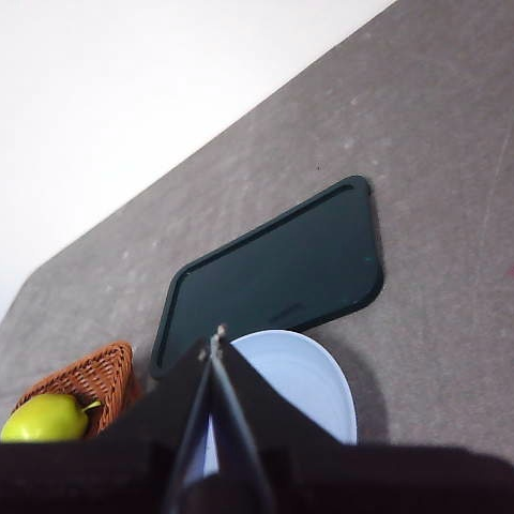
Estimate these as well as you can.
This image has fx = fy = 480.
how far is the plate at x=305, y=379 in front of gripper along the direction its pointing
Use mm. 208 mm
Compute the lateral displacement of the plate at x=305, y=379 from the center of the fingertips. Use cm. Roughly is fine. right: 7 cm
